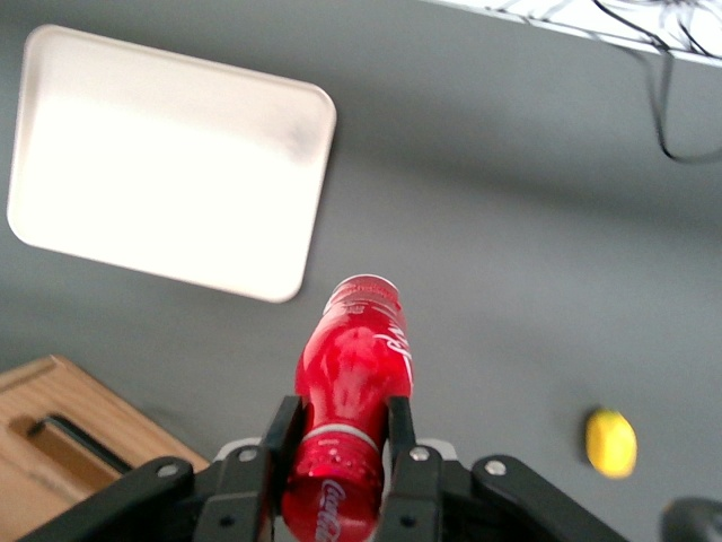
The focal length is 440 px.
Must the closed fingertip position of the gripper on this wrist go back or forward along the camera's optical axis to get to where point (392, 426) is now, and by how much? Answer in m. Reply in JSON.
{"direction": "back", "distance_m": 0.029}

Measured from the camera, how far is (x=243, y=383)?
22.59 inches

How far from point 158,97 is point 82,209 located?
17.3cm

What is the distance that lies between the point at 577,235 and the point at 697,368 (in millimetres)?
242

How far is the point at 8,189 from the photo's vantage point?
1.809 ft

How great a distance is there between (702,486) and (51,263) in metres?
0.914

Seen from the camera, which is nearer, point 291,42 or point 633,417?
point 291,42

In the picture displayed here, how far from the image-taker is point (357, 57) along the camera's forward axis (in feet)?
1.745

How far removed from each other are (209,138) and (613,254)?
533 mm

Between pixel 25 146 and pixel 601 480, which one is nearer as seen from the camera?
pixel 25 146

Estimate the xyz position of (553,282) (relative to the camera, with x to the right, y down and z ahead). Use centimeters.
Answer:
(24.0, 1.4, 55.6)

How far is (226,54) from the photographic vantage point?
53.3 centimetres

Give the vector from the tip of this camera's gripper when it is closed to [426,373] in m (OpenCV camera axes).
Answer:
(0.089, 0.080, 0.415)

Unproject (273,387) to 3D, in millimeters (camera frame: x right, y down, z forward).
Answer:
(-122, 154, 574)

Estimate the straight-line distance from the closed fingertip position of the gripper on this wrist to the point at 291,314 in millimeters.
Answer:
418

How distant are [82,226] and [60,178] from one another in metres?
0.065

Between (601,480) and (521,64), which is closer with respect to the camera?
(521,64)

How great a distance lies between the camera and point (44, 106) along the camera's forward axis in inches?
21.27

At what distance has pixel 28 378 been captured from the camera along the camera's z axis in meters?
0.524

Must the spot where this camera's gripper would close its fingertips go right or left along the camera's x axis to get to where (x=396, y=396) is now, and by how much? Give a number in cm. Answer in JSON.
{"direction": "right", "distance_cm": 2.0}

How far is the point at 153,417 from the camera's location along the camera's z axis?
58.1 centimetres

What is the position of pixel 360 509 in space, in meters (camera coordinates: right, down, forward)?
(-0.002, 0.063, 0.115)

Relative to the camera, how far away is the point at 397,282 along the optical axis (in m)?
0.559

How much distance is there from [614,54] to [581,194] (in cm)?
17.4

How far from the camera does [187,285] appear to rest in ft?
1.844
